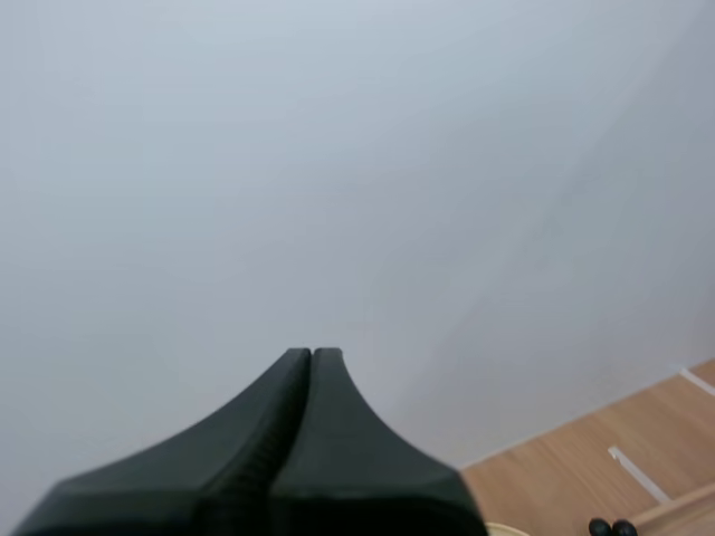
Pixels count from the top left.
From the camera's point of view, which is nearer: pixel (547, 84) or pixel (230, 38)? pixel (230, 38)
What's the distance to pixel (474, 283) from the camera position? 46 cm
Can you see whether pixel (564, 326) or pixel (542, 207) is farther from the camera? pixel (564, 326)
what is distance of pixel (193, 216) to the camera 37 cm
